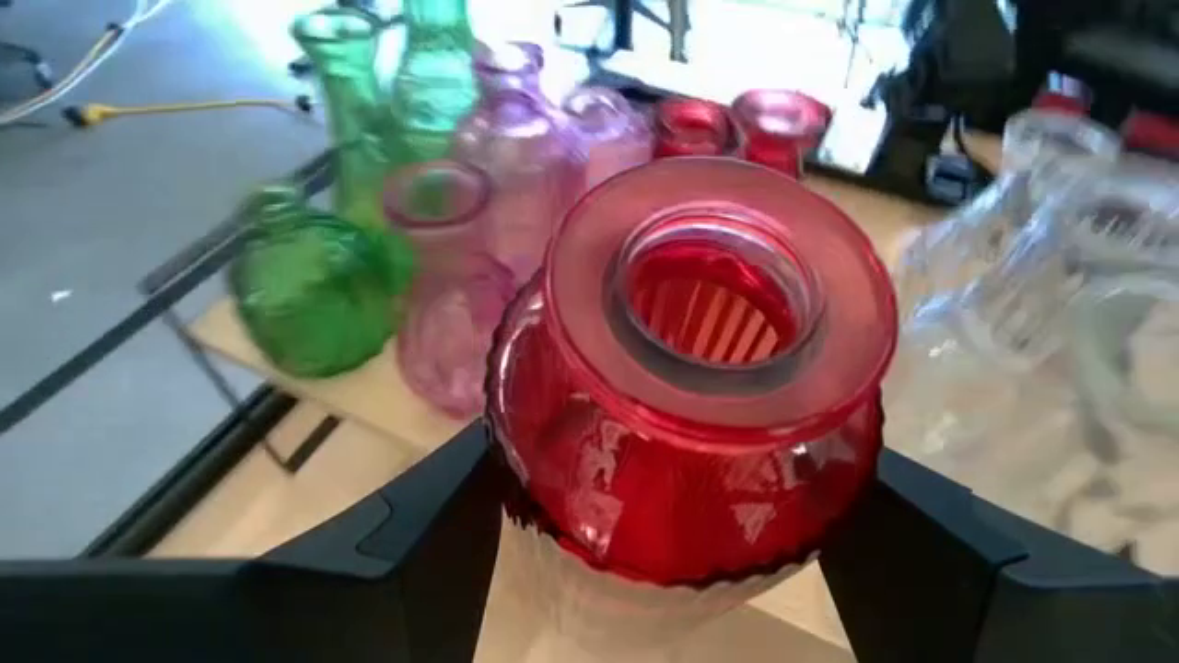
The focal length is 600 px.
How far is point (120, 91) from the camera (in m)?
2.426
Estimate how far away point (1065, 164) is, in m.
0.218
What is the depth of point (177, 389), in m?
1.467
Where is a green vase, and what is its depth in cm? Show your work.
Position in the image: (321, 273)
Edge pixels: (276, 366), (341, 219)
Apparent size = √((341 - 276)² + (366 - 219)²) = 161 px
Actual size ≈ 7.1 cm
Depth = focal length · actual size / apparent size = 600 · 7.1 / 161 = 26.5 cm
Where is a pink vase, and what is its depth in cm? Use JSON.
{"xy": [435, 192], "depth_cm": 20.3}
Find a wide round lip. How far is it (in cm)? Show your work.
Position in the image: (408, 221)
Edge pixels: (384, 194), (489, 194)
Apparent size = 489 - 384 = 105 px
Actual size ≈ 3.5 cm
Depth = focal length · actual size / apparent size = 600 · 3.5 / 105 = 20.0 cm
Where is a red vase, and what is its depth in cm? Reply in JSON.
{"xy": [697, 334], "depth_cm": 9.1}
